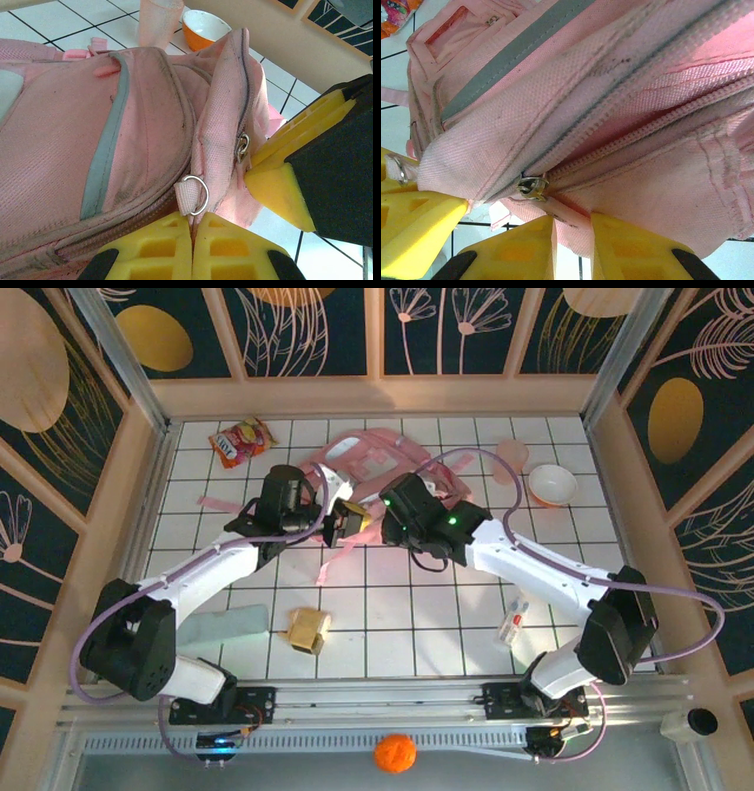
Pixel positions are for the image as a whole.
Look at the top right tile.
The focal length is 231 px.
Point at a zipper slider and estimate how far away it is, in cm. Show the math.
Pixel: (533, 187)
Edges: (517, 186), (546, 189)
Apparent size = √((546 - 517)² + (189 - 186)²) = 29 px
Real size ≈ 1.0 cm
Depth = focal length · real size / apparent size = 231 · 1.0 / 29 = 8.0 cm
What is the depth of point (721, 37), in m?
0.073
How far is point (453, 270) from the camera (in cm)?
5.6
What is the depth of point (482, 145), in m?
0.072
